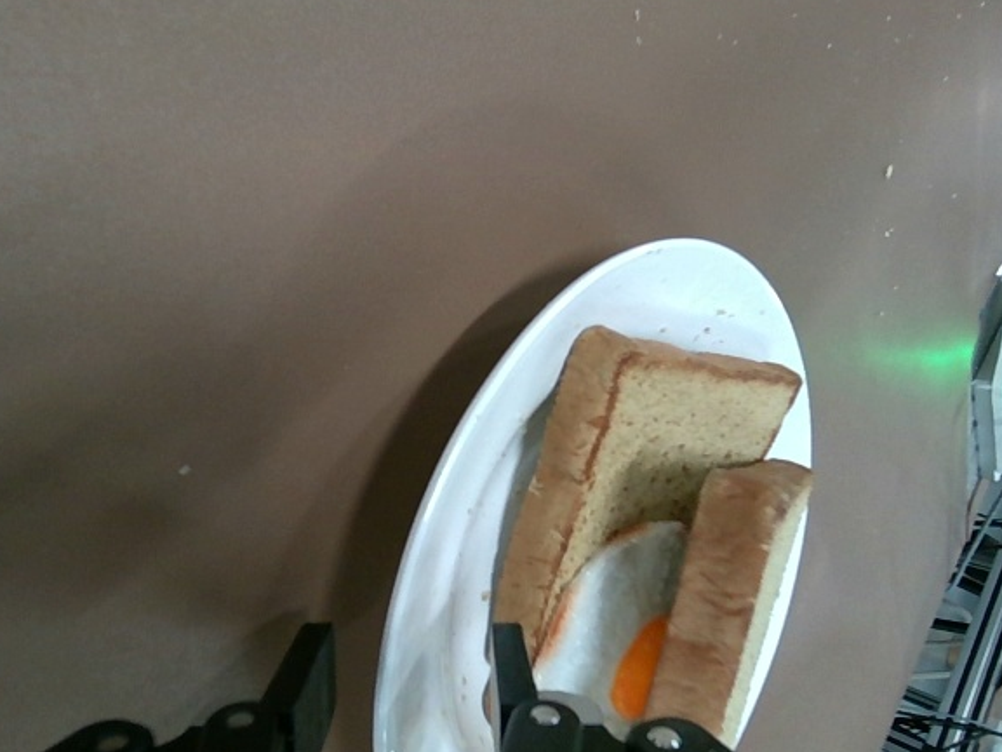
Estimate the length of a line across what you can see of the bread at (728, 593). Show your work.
Physical size ≈ 2.6 cm
Edges: (680, 580), (771, 606)
Apparent size = √((771 − 680)² + (606 − 580)²) = 95 px
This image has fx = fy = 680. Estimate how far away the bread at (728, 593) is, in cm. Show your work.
Distance = focal length × physical size ÷ apparent size = 680 × 2.6 ÷ 95 = 18.6 cm
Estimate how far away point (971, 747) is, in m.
1.063
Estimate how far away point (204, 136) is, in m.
0.134
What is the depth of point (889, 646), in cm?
54.7
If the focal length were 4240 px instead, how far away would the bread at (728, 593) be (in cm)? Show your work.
Distance = focal length × physical size ÷ apparent size = 4240 × 2.6 ÷ 95 = 116.0 cm
